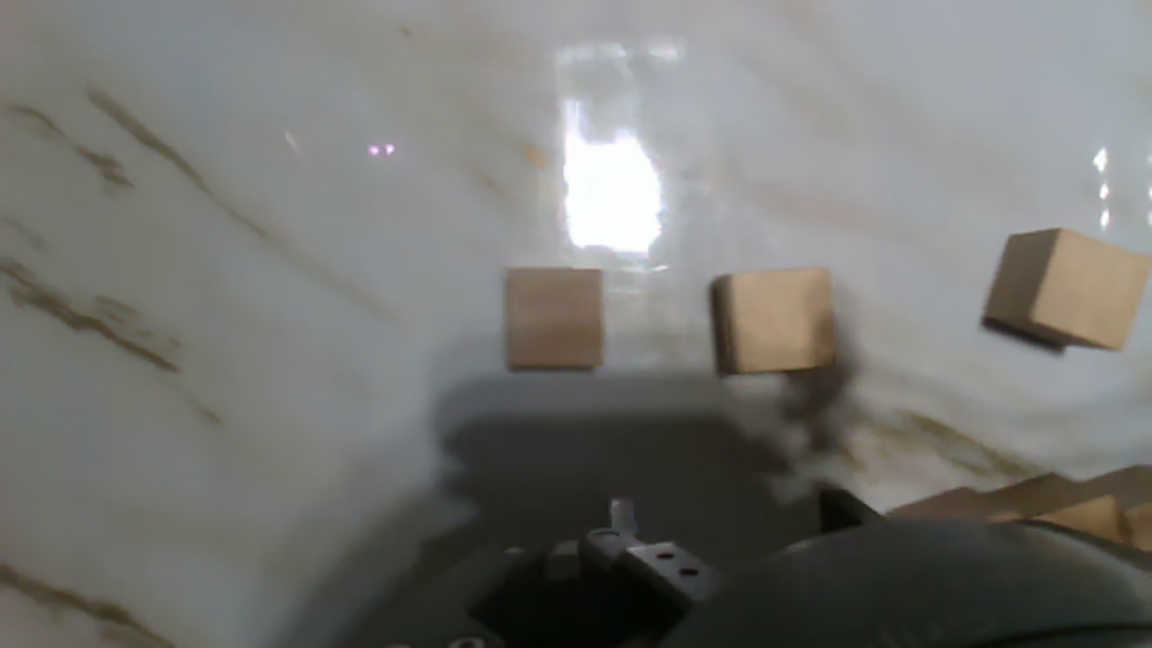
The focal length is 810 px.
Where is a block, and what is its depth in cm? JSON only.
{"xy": [553, 308], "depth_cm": 23.9}
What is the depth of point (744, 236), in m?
0.271
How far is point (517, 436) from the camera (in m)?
0.271
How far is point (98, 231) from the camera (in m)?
0.265
